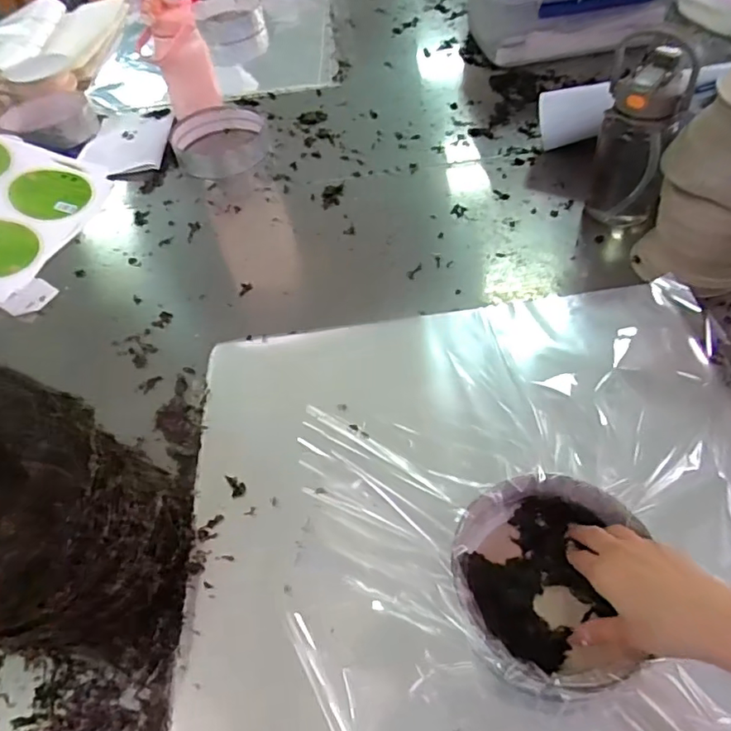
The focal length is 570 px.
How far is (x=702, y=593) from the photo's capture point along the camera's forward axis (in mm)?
392

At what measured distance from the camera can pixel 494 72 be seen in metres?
1.21

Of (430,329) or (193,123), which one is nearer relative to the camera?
(430,329)

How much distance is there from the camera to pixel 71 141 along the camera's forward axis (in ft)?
3.63

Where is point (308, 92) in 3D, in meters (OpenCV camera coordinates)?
(-0.121, -0.583, 1.206)

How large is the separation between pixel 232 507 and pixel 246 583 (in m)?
0.09

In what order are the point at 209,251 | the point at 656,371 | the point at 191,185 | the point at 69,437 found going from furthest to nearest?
1. the point at 191,185
2. the point at 209,251
3. the point at 656,371
4. the point at 69,437

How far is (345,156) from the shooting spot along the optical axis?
1040 millimetres

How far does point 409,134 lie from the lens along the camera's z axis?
3.500 feet

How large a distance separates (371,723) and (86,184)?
96.9cm

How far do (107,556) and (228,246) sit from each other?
53.5 centimetres

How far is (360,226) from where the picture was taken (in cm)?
90.4

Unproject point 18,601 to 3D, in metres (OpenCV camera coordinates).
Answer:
(-0.274, 0.187, 0.447)

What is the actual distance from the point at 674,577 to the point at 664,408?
31.2cm

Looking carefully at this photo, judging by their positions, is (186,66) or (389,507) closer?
(389,507)

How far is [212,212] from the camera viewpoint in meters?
0.96

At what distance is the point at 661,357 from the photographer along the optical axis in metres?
0.72

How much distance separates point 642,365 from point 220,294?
58.7 cm

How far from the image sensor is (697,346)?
696 millimetres

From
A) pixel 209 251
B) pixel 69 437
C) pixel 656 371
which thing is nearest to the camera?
pixel 69 437

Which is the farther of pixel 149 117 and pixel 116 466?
pixel 149 117

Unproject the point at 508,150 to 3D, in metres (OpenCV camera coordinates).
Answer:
(0.255, -0.383, 1.005)

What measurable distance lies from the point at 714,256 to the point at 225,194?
76.2cm
